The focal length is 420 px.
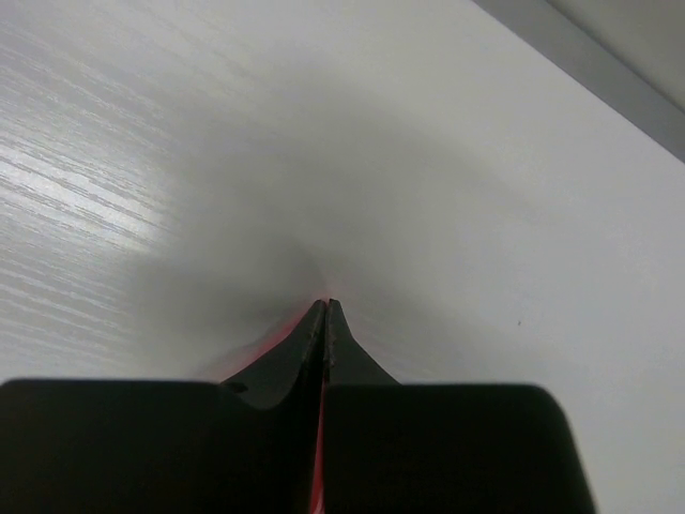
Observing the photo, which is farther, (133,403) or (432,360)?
(432,360)

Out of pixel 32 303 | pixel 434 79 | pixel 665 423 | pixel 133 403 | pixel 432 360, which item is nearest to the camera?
pixel 133 403

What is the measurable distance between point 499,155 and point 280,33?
9.4 centimetres

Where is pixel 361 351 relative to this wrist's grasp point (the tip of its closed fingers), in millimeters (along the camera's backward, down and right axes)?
(51, 5, 10)

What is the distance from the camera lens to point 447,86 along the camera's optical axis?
15.6 centimetres

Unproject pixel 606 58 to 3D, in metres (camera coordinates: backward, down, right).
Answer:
(-0.177, -0.086, 0.112)

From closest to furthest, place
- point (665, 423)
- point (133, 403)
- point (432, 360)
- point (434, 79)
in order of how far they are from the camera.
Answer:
1. point (133, 403)
2. point (434, 79)
3. point (432, 360)
4. point (665, 423)

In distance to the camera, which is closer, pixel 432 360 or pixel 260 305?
pixel 260 305

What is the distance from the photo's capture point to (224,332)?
14.4 cm

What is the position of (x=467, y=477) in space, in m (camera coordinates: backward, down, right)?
(-0.029, 0.015, 0.009)

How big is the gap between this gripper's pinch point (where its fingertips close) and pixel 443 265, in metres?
0.052

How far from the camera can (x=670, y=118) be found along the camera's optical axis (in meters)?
0.195

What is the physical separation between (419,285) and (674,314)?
0.153 meters

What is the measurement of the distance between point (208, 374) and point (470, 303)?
10.6cm

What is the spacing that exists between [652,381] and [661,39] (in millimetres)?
166

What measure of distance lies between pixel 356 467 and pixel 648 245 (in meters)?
0.228

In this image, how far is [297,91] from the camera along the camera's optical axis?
0.139 m

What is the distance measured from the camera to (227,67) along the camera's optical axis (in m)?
0.131

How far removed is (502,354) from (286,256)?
4.20 inches

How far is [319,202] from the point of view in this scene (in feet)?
0.484

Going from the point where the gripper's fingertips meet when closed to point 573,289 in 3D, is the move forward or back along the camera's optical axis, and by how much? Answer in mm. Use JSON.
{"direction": "forward", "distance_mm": 42}

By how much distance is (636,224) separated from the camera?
0.198m

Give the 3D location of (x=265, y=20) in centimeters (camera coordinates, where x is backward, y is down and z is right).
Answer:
(-13.2, -7.6, -2.4)

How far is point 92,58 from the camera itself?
0.120 m

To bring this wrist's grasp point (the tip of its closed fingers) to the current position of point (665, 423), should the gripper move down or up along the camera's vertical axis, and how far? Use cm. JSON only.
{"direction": "down", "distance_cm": 7.3}

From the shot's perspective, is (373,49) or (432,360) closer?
(373,49)

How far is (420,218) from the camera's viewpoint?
16.1cm
